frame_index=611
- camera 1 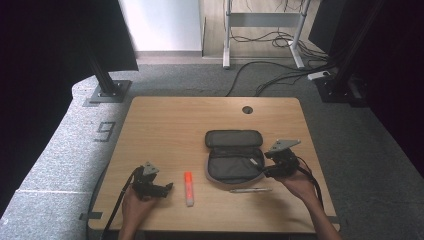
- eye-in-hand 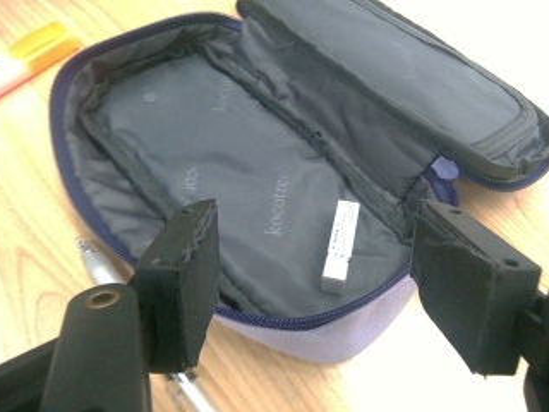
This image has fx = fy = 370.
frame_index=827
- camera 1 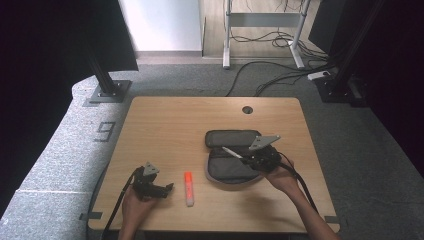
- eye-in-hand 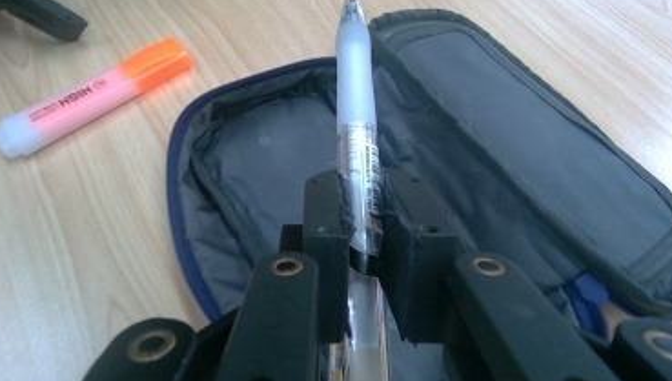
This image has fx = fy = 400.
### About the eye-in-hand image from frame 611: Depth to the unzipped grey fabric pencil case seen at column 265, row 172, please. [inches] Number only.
8

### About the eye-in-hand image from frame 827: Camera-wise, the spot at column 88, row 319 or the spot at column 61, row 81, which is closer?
spot at column 88, row 319

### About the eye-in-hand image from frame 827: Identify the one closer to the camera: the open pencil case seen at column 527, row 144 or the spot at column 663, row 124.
open pencil case seen at column 527, row 144

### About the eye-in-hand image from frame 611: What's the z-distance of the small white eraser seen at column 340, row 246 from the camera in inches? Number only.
7

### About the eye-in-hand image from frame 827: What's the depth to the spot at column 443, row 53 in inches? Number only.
10

